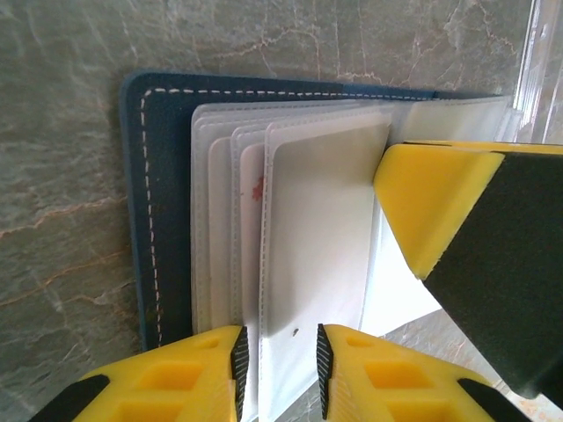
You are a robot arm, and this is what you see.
Distance between the point at (170,288) and the point at (277,403) please
Use cm. A rough figure will do.
7
Please compare the point at (504,197) and the point at (431,83) and say which is nearer to the camera.
point at (504,197)
The point at (431,83) is how far from the point at (267,337) in cm? A rough figure will do.
10
What is the distance between the camera and the point at (277,403) in cm? A rough figure will do.
13
How far away does the point at (267,337) sit from the point where this was shot in cm? A rough figure will do.
11
Find the depth of the point at (287,72). Use cm. A rough figure will do.
8
How much distance separates the camera from the point at (170,288) in cm? A rough figure will do.
9
Tell me how far into the scene the point at (193,88) sits, measured from the camera. Use cm. A rough figure will do.
7
